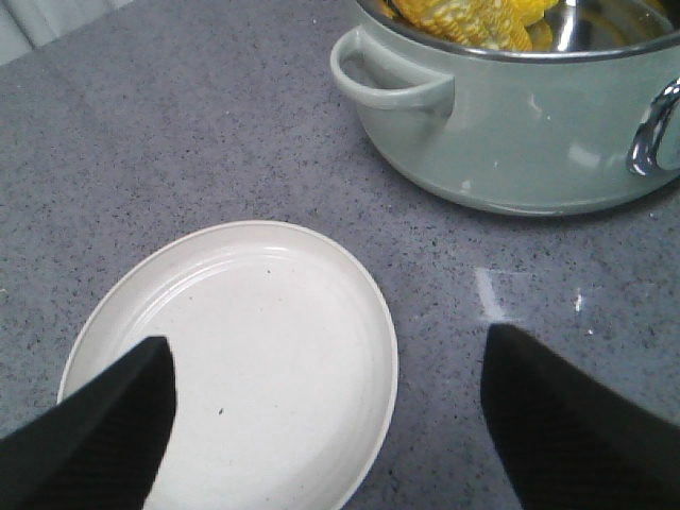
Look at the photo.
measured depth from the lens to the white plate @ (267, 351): 32 centimetres.
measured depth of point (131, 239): 40 centimetres.
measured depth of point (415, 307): 33 centimetres.
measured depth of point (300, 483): 27 centimetres.
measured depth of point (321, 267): 34 centimetres.
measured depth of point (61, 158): 47 centimetres.
